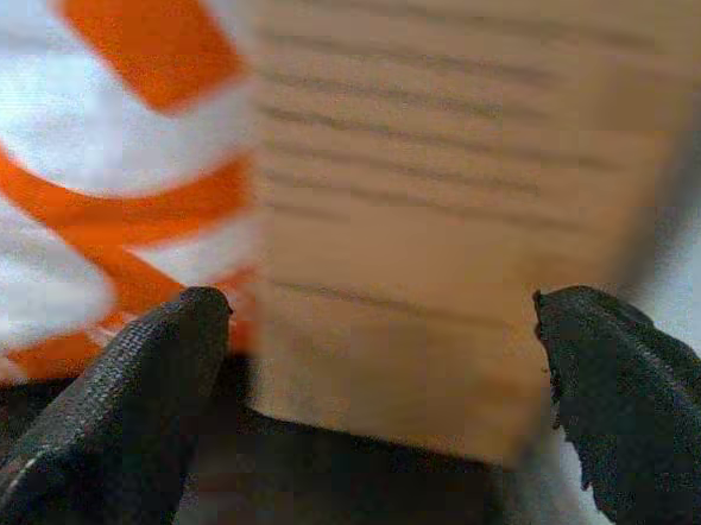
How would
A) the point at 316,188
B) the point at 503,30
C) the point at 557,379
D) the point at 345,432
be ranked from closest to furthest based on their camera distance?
the point at 557,379 < the point at 503,30 < the point at 316,188 < the point at 345,432

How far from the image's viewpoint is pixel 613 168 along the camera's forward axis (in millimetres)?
186

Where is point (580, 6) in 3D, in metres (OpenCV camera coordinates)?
(0.075, -0.084, 0.155)

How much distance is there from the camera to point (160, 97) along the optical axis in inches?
8.69

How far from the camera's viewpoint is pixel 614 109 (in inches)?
6.82

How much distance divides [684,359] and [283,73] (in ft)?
0.524

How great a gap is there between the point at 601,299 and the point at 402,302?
154 millimetres

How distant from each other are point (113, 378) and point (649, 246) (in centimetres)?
24.4

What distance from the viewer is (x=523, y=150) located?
7.32 inches

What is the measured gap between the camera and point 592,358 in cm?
8.2

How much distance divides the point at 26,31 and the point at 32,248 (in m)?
0.109

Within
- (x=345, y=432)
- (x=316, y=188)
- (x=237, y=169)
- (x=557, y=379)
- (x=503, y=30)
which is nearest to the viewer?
(x=557, y=379)

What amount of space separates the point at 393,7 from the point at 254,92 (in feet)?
0.202

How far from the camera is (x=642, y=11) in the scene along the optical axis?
0.154 metres

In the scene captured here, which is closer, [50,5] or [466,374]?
[50,5]

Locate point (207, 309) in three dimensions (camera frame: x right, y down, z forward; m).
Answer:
(-0.027, 0.009, 0.091)

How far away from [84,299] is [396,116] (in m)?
0.207

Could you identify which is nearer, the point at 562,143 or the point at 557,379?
the point at 557,379

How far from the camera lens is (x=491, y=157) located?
18.9cm

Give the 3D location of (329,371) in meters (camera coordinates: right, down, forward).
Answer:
(-0.012, 0.063, 0.280)

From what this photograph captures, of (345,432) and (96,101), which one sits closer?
(96,101)

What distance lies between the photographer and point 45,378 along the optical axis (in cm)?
31.4

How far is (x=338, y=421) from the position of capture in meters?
0.306
